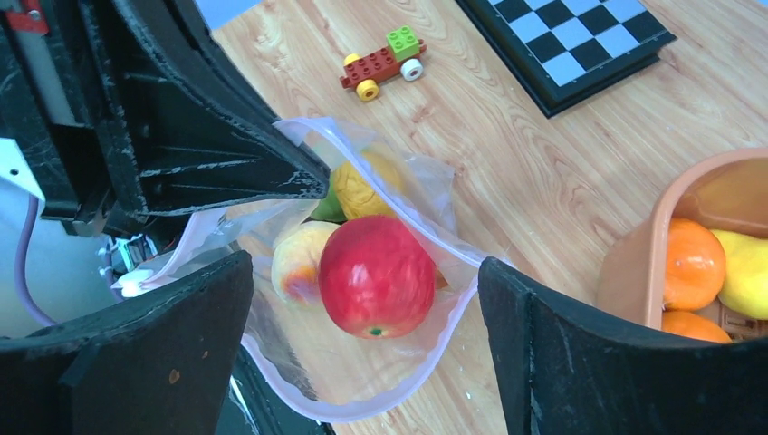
Q: Grasp planning: width of the red apple seen at 377,274, in cm?
A: 7.3 centimeters
Q: What is the distance between the red apple seen at 377,274 and the small wheeled block toy seen at 369,70, measured point to point, in cm?
A: 34.8 centimeters
